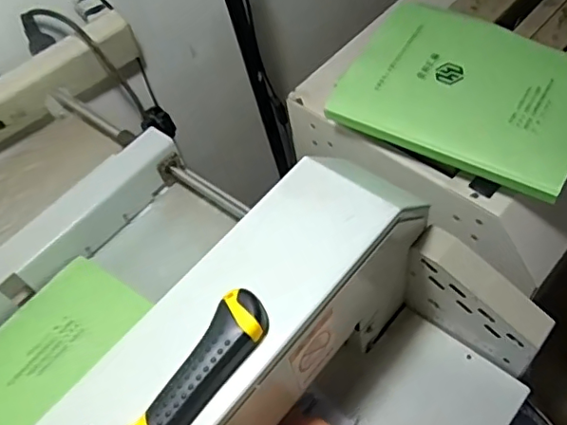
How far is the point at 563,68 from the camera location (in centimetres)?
67.0

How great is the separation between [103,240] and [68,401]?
32.6cm

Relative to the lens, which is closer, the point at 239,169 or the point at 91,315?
the point at 91,315

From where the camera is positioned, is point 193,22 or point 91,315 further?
point 193,22

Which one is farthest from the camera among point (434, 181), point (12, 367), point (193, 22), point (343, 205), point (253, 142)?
point (253, 142)

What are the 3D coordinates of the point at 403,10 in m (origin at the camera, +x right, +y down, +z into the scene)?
(0.164, -0.270, 0.762)

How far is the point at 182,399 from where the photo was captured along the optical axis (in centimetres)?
35.6

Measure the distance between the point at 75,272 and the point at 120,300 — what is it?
7.1cm

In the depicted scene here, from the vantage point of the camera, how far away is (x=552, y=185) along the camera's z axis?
578 mm

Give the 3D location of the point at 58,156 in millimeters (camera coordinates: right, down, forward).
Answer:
(-318, -77, 825)

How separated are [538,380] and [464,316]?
0.98 meters

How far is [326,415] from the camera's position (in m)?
0.53

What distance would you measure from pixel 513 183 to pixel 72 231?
0.51 meters

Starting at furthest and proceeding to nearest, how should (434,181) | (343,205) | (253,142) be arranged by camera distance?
1. (253,142)
2. (434,181)
3. (343,205)

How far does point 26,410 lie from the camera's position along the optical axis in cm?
55.9

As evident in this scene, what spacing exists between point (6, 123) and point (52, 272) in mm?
303

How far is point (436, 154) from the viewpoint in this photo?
639mm

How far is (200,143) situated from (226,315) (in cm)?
87.4

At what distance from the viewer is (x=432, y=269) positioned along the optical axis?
1.670ft

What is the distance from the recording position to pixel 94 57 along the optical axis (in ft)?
2.77

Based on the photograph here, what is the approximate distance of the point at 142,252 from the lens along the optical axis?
0.70 meters

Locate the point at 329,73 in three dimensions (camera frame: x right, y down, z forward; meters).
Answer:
(0.066, -0.192, 0.791)

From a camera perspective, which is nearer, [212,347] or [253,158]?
[212,347]
